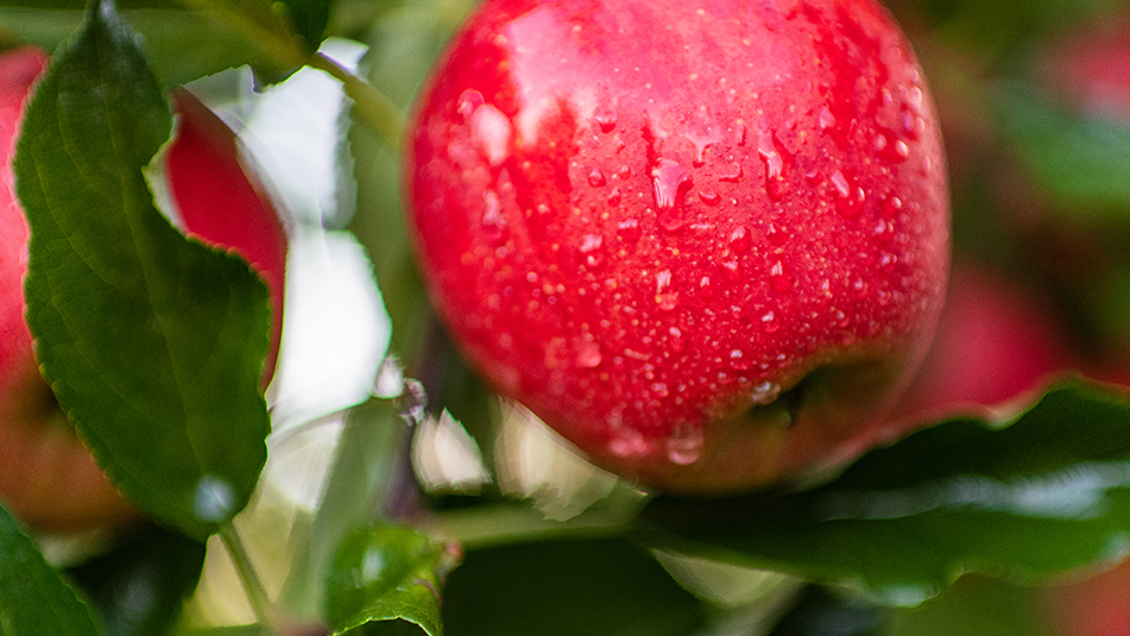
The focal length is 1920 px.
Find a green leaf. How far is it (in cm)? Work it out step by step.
Position in the image: (138, 293)
Opposite edges: (65, 54), (208, 531)
Size in the image = sqrt((208 - 65)**2 + (531 - 54)**2) = 498 px
Actual size ~ 6.1 cm
Distance from the camera = focal length * actual size / size in the image = 1920 * 6.1 / 498 = 23.5 cm
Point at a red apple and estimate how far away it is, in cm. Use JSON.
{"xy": [685, 201], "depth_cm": 23.0}
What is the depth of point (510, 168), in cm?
23.9
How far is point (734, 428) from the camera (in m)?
0.247
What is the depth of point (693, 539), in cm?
26.2
